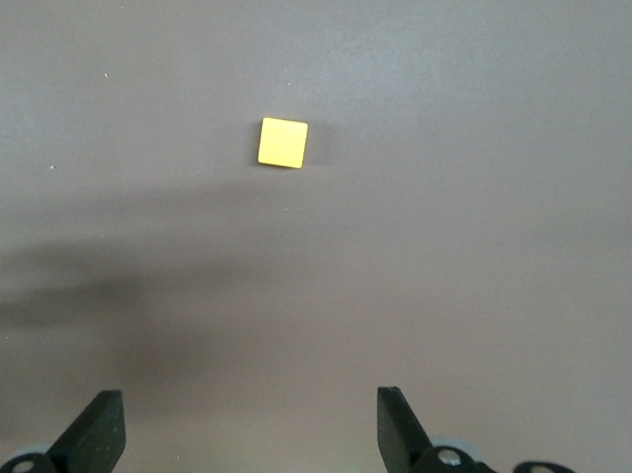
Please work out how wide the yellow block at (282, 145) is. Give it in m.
0.050 metres
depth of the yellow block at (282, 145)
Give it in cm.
49.3 centimetres
